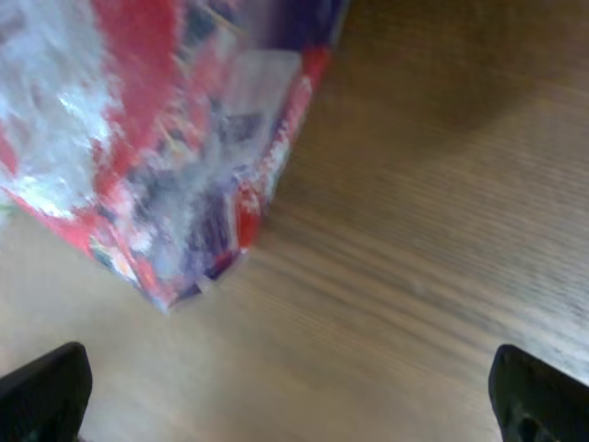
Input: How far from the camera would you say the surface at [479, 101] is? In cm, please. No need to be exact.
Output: Approximately 12 cm.
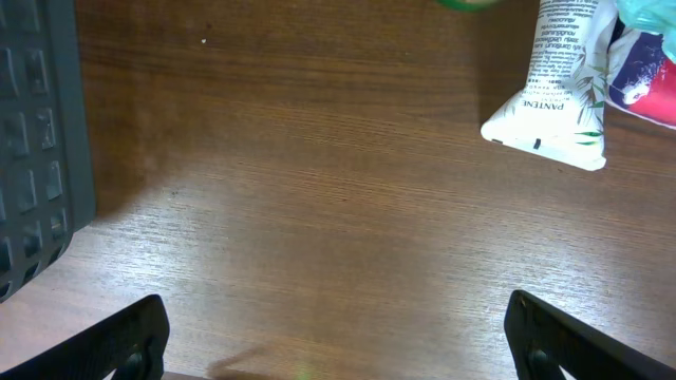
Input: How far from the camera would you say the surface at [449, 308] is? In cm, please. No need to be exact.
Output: Approximately 30 cm.
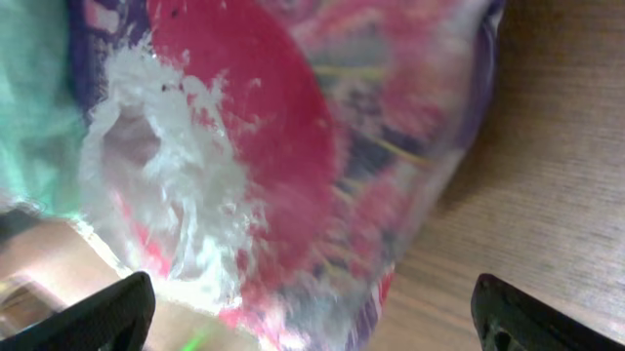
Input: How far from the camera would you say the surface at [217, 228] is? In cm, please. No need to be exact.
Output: Approximately 8 cm.
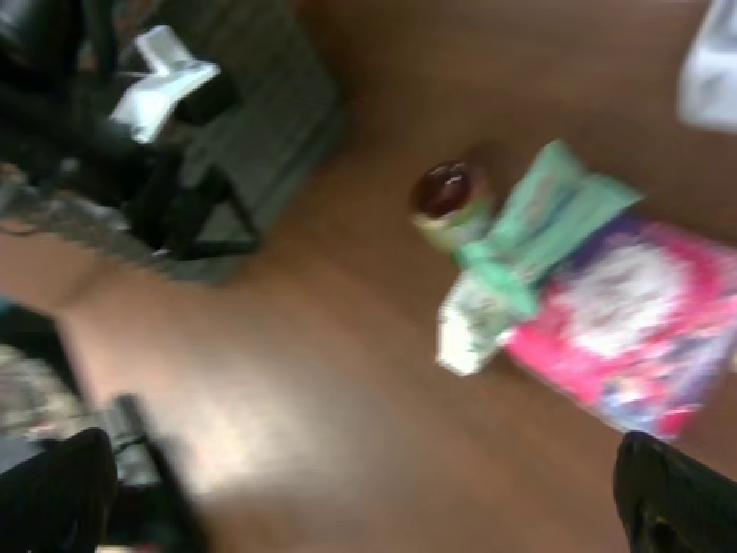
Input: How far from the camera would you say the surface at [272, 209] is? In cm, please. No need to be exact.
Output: Approximately 69 cm.
